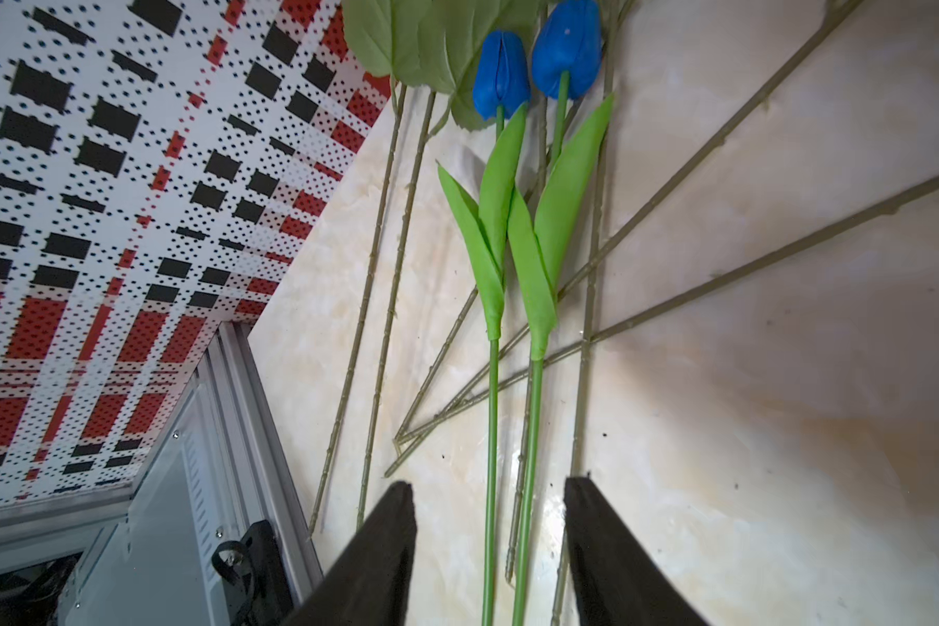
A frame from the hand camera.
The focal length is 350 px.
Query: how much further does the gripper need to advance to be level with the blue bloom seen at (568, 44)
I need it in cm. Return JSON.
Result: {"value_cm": 13.4}
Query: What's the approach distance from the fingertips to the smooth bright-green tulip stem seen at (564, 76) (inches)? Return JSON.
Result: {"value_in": 5.3}
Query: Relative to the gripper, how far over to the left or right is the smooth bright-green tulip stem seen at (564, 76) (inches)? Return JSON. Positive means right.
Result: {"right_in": 1.4}
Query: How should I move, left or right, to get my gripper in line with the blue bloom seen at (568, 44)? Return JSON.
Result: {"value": "right"}
